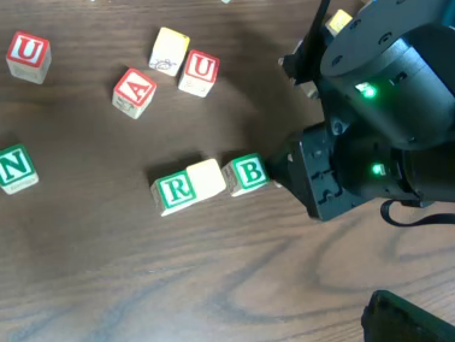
Hey, the place where the picture cube at (x=28, y=58) is: how would the pale block at (x=172, y=42) have to move to get there, in the camera's left/right, up/down and forward/back? I need it in cm. Count right and up and forward as positive. Answer: -12.7, -2.5, -3.4
Is the 1 centimetre opening of the gripper wide enough for the pale block at (x=172, y=42)? Return a boolean. Answer: False
Would a finger opening of 5 centimetres be wide enough for the picture cube at (x=28, y=58)? Return a boolean. Answer: True
